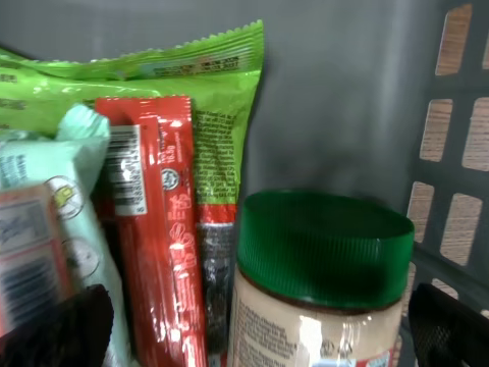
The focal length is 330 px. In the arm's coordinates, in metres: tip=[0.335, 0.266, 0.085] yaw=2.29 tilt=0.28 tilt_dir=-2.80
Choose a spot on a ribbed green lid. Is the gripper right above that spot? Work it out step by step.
Ribbed green lid: pixel (324, 253)
Spot straight below the gripper: (255, 275)
Gap right in the image ≈ 0.021 m
Gap up in the image ≈ 0.011 m
Image right, in the arm's axes = (cos(yaw), sin(yaw)) = (cos(2.29), sin(2.29)) = (-0.659, 0.752)
Image up, in the arm's axes = (-sin(yaw), cos(yaw)) = (-0.752, -0.659)
Move = gap right * image right + gap up * image up = 0.021 * (-0.659, 0.752) + 0.011 * (-0.752, -0.659) = (-0.022, 0.009) m
Goal = tip + move = (0.335, 0.266) + (-0.022, 0.009) = (0.313, 0.275) m
Length of the move = sqrt((-0.022)^2 + 0.009^2) = 0.024 m
Lined up (within 0.02 m)? 0.024 >= 0.02, so no
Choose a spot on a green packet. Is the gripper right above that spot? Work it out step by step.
Green packet: pixel (18, 159)
Spot straight below the gripper: (255, 275)
Gap right in the image ≈ -0.071 m
Gap up in the image ≈ 0.039 m
Image right, in the arm's axes = (cos(yaw), sin(yaw)) = (cos(2.29), sin(2.29)) = (-0.659, 0.752)
Image up, in the arm's axes = (-sin(yaw), cos(yaw)) = (-0.752, -0.659)
Move = gap right * image right + gap up * image up = -0.071 * (-0.659, 0.752) + 0.039 * (-0.752, -0.659) = (0.017, -0.079) m
Goal = tip + move = (0.335, 0.266) + (0.017, -0.079) = (0.352, 0.187) m
Length of the move = sqrt(0.017^2 + (-0.079)^2) = 0.081 m
Lined up (within 0.02 m)? 0.081 >= 0.02, so no
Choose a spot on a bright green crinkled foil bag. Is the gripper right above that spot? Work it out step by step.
Bright green crinkled foil bag: pixel (2, 91)
Spot straight below the gripper: (255, 275)
Gap right in the image ≈ -0.089 m
Gap up in the image ≈ 0.061 m
Image right, in the arm's axes = (cos(yaw), sin(yaw)) = (cos(2.29), sin(2.29)) = (-0.659, 0.752)
Image up, in the arm's axes = (-sin(yaw), cos(yaw)) = (-0.752, -0.659)
Move = gap right * image right + gap up * image up = -0.089 * (-0.659, 0.752) + 0.061 * (-0.752, -0.659) = (0.013, -0.107) m
Goal = tip + move = (0.335, 0.266) + (0.013, -0.107) = (0.348, 0.159) m
Length of the move = sqrt(0.013^2 + (-0.107)^2) = 0.108 m
Lined up (within 0.02 m)? 0.108 >= 0.02, so no
